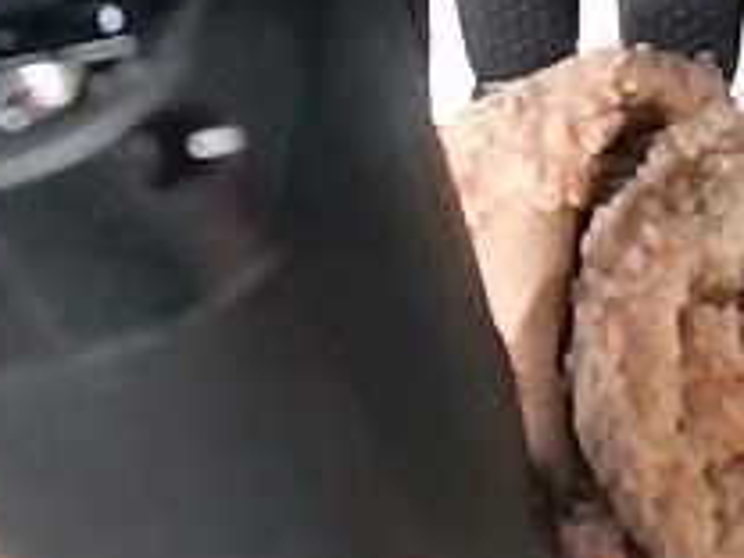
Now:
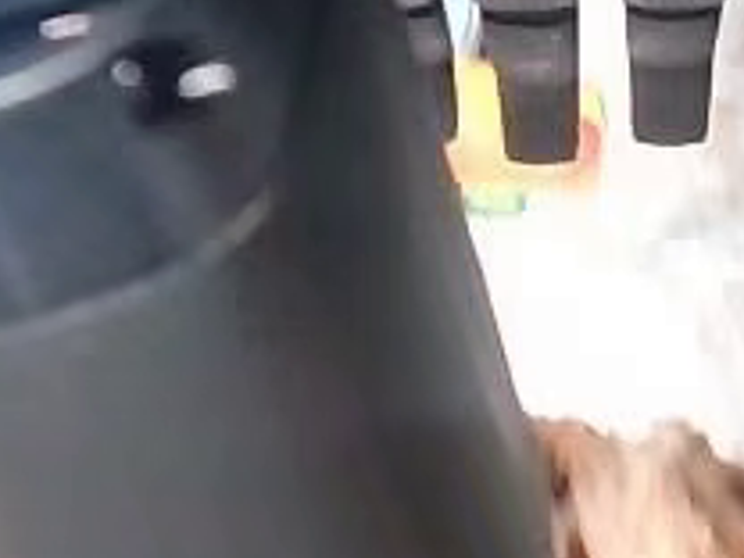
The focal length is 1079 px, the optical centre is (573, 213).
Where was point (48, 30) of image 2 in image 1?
moved
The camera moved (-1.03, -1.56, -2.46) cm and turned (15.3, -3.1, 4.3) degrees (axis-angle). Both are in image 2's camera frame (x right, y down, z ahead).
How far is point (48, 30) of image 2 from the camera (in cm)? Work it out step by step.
Match in image 1: it moved, so can't triangulate
Depth ≈ 5.9 cm
